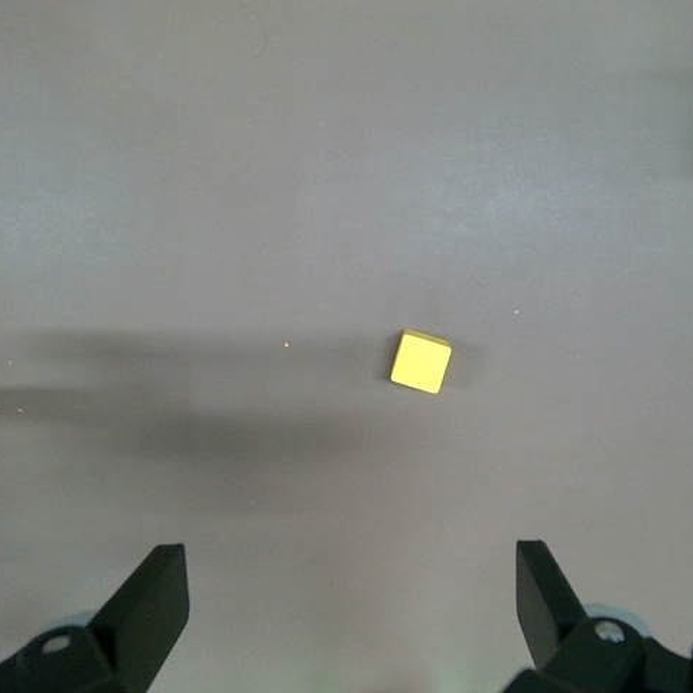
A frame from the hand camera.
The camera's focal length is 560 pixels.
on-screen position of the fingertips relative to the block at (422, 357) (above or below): Below
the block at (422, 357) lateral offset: Right by 4.8 centimeters
